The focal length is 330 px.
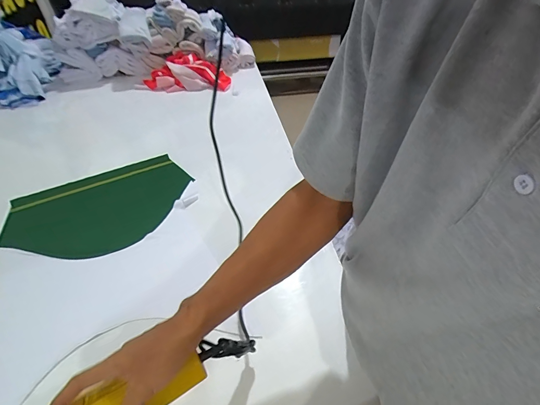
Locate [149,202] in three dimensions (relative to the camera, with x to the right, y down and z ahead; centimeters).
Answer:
(-36.1, 0.1, 98.4)

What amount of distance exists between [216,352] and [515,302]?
13.49 inches

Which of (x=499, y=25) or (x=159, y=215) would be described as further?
(x=159, y=215)

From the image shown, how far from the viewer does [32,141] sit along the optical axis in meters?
1.349

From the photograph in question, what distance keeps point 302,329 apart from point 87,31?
1.248 meters

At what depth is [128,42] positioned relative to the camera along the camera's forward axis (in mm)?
1182

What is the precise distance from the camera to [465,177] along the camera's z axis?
0.752 ft

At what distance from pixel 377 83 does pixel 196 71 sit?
43.25 inches

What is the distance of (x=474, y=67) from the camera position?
0.682 feet

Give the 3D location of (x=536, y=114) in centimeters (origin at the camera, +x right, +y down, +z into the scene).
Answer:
(14.2, -4.7, 17.4)

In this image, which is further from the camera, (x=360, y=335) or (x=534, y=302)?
(x=360, y=335)

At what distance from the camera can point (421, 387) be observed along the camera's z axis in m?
0.306

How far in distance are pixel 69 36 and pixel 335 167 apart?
1.302 metres

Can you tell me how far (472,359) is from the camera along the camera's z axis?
0.251m

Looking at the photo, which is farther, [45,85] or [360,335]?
[45,85]

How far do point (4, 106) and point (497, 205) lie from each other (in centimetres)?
153.9

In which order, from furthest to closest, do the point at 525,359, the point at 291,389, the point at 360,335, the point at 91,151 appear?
the point at 91,151 > the point at 291,389 > the point at 360,335 > the point at 525,359

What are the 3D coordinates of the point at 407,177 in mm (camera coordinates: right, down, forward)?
(116, -21, 277)

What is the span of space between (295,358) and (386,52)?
44.3cm

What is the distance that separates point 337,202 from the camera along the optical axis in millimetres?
396

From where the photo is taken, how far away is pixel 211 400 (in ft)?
1.531

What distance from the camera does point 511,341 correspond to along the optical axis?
0.713 feet

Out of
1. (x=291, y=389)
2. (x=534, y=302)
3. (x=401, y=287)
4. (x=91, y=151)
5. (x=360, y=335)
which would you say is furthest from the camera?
(x=91, y=151)
